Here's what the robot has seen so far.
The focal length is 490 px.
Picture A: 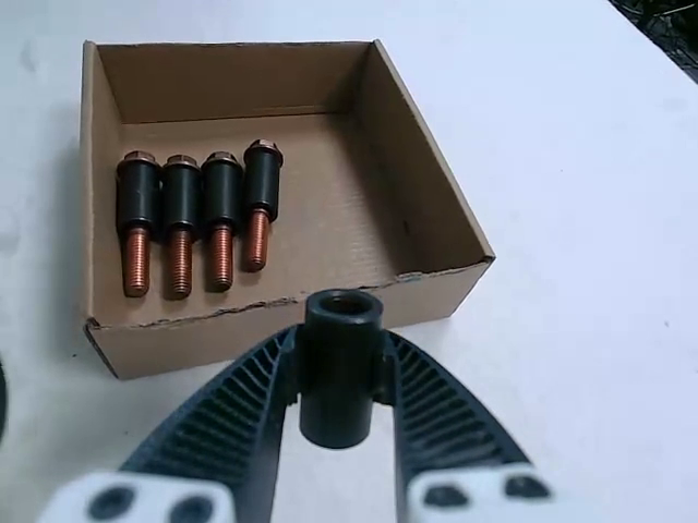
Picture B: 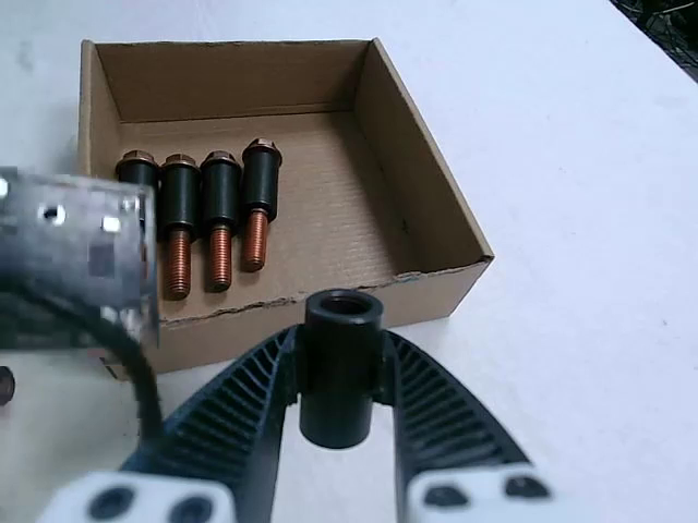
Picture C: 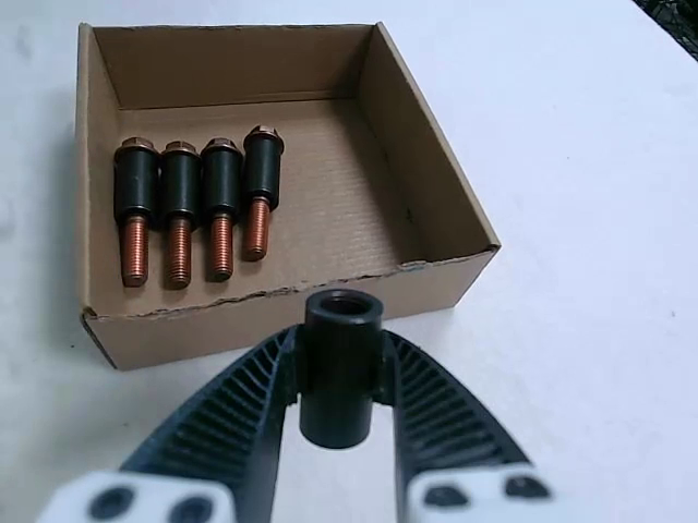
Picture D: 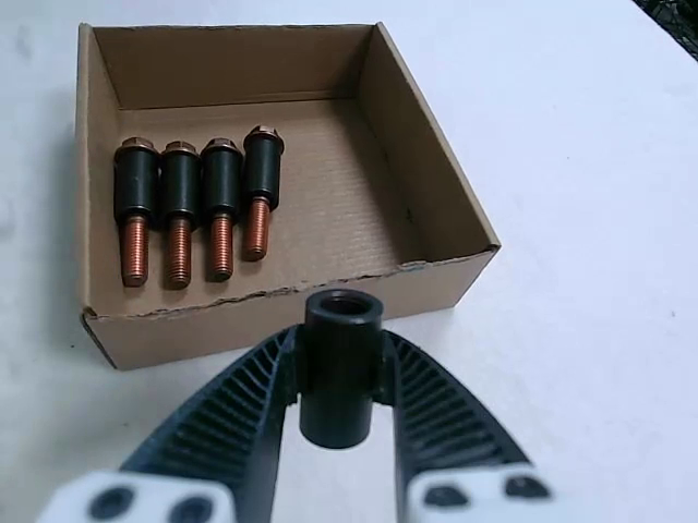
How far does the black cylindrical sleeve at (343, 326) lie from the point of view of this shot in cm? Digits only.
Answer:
12.0
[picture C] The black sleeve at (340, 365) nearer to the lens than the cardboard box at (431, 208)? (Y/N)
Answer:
Y
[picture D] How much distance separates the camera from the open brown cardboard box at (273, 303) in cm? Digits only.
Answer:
17.6
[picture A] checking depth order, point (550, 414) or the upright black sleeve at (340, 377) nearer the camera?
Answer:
upright black sleeve at (340, 377)
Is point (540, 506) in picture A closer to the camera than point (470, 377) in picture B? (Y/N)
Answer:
Y
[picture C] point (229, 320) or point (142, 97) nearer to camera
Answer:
point (229, 320)
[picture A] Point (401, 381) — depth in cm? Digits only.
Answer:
10.8
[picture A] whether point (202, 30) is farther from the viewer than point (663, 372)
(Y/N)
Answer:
Y
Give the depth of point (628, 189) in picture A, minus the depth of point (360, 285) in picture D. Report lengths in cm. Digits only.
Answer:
13.0
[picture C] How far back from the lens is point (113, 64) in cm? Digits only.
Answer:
24.1
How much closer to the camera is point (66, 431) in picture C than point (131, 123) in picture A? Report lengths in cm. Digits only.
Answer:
9.3
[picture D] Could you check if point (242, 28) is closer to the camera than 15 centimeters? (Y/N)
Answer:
N
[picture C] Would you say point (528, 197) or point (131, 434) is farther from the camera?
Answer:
point (528, 197)
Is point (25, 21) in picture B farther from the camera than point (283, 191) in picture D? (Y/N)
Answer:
Y
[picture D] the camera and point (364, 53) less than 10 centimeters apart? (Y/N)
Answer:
N
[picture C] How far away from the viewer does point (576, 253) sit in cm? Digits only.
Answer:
26.4
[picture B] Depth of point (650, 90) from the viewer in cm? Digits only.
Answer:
38.5
